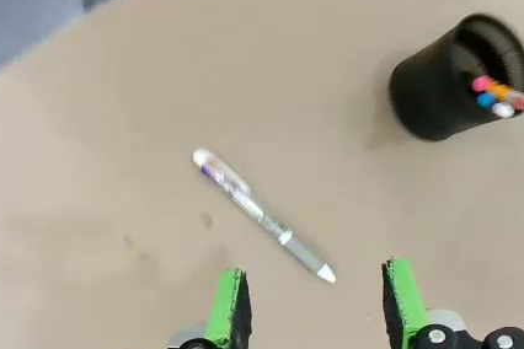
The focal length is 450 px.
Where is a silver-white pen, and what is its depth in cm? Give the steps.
Position in the image: (262, 215)
Edge pixels: (194, 150), (335, 280)
Size in the image = sqrt((335 - 194)**2 + (280 - 150)**2) = 192 px
True size ~ 14.4 cm
Distance from the camera = focal length * true size / size in the image = 450 * 14.4 / 192 = 33.8 cm
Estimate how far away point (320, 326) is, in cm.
33.3
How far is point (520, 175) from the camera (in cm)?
41.1
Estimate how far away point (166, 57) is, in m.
0.325
